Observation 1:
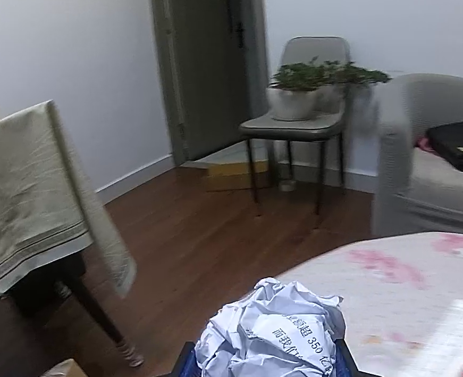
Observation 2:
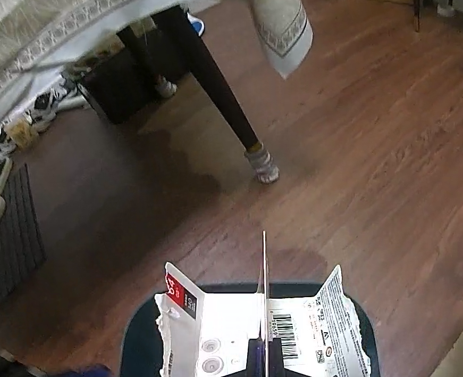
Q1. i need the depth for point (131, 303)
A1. 61 cm

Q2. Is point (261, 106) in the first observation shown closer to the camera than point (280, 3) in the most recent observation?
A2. No

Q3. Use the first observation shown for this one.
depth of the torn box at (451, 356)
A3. 12 cm

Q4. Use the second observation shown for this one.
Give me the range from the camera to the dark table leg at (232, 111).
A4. 58 cm

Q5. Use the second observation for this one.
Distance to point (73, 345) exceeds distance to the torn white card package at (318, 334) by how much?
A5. 44 cm

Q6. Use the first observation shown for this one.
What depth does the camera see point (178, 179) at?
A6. 224 cm

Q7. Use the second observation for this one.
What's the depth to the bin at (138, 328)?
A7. 28 cm

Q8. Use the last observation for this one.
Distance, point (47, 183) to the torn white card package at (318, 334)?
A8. 108 cm

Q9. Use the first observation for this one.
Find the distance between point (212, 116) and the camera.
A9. 266 cm

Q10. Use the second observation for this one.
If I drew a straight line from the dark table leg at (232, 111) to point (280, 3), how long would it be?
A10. 25 cm

